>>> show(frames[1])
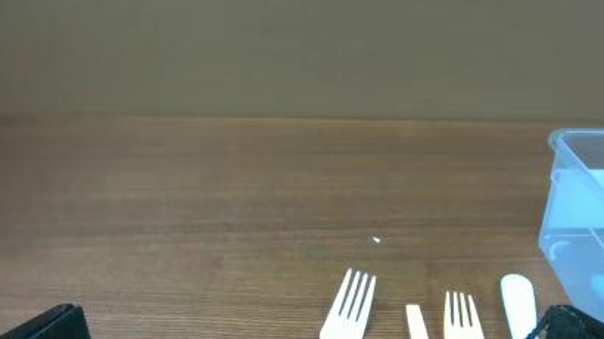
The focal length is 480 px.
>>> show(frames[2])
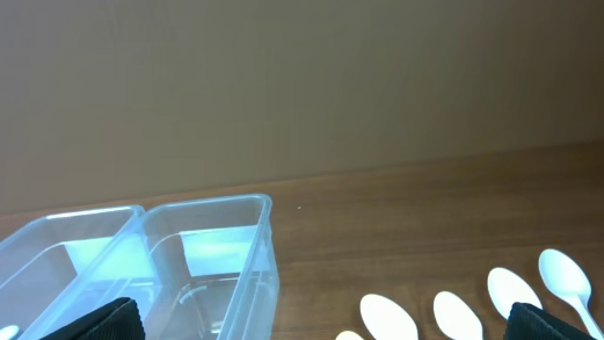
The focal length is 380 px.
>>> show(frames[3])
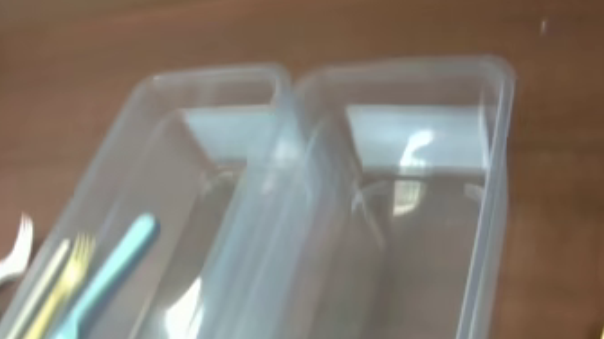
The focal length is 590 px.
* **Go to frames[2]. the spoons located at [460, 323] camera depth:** 31.9 cm
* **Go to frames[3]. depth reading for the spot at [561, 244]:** 34.7 cm
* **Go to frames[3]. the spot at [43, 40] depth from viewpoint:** 78.0 cm
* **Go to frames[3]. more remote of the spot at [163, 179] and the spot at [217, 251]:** the spot at [163, 179]
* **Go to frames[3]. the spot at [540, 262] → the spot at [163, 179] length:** 28.8 cm
